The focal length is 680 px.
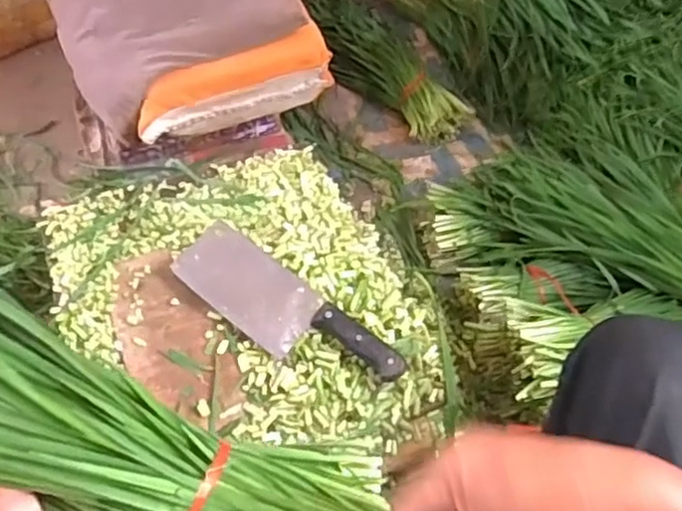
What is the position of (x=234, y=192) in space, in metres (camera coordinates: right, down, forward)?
(-0.138, -0.083, 0.886)

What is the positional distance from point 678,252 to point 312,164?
546mm

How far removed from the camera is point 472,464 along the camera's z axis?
0.362m

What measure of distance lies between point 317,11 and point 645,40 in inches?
27.63

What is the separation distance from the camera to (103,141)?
132.3 centimetres

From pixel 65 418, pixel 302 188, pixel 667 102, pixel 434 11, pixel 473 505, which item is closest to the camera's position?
pixel 473 505

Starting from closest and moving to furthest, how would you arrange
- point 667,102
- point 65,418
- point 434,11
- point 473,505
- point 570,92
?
1. point 473,505
2. point 65,418
3. point 667,102
4. point 570,92
5. point 434,11

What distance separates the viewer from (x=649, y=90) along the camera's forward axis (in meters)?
1.082

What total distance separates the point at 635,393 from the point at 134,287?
0.542 meters

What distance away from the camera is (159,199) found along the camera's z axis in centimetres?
90.2

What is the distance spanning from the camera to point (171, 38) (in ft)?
3.327

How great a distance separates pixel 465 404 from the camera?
0.950 metres

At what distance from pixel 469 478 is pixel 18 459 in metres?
0.256

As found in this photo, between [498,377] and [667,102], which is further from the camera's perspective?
[667,102]

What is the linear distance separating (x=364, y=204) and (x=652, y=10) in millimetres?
613

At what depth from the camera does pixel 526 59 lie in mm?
1314

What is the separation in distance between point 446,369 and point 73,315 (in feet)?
1.355

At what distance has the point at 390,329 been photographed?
2.469 ft

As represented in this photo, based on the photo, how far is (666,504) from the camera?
34.1cm

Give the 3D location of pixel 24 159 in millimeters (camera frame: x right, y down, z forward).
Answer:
(-603, -185, 1310)

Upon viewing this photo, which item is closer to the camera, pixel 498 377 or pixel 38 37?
pixel 498 377

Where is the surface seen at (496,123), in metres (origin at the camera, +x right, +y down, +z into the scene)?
(0.328, -0.279, 1.400)

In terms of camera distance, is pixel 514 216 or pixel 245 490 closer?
pixel 245 490
